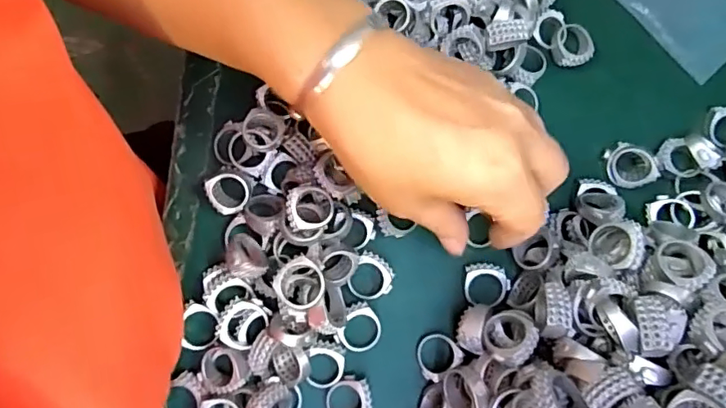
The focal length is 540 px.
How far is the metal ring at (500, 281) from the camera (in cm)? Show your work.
Opposite edges: (463, 284), (510, 284)
Real size: about 2.5 cm
Apparent size = 510 - 463 = 47 px
Distance from the camera = focal length * real size / apparent size = 540 * 2.5 / 47 = 28.7 cm
